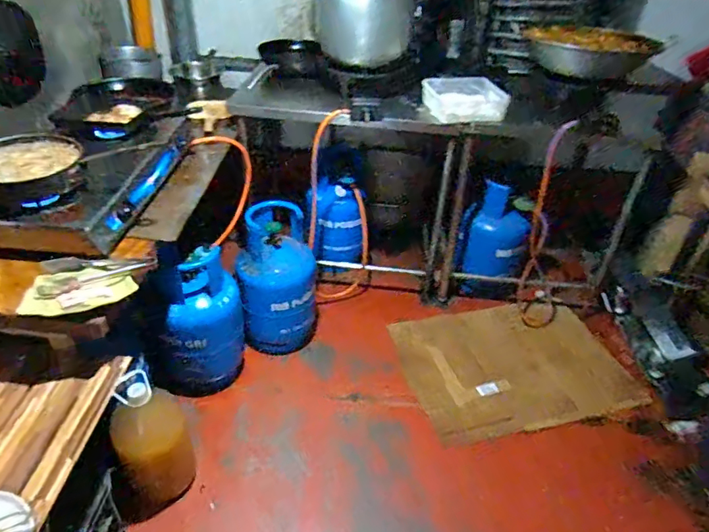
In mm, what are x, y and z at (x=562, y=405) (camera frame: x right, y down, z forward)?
(800, 540, 1902)

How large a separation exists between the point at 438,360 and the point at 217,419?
844 mm

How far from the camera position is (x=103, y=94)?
1.71 m

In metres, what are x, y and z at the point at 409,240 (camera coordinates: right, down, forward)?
(0.245, -0.114, 2.210)

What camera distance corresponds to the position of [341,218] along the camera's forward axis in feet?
6.96

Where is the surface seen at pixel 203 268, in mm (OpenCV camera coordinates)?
(-490, 10, 1574)

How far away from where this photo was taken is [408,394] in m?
1.83

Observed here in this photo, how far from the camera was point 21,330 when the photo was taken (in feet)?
3.44

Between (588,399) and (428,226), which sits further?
(428,226)

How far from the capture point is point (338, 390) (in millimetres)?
1813

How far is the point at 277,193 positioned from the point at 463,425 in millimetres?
1295

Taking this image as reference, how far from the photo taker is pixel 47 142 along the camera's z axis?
1.21 metres

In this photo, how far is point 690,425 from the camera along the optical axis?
5.754ft

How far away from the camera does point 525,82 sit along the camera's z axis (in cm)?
197.9

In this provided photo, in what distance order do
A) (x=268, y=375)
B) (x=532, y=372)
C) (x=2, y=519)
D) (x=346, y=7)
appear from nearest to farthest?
(x=2, y=519) < (x=346, y=7) < (x=268, y=375) < (x=532, y=372)

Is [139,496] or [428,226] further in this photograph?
[428,226]

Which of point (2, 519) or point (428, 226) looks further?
point (428, 226)

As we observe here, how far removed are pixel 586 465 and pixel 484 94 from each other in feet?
4.18

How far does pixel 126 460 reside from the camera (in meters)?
1.37

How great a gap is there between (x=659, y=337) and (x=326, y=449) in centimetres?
121.9

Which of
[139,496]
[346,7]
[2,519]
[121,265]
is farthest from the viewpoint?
[346,7]

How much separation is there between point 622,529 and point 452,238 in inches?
45.68

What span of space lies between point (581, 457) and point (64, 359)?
155.8 centimetres
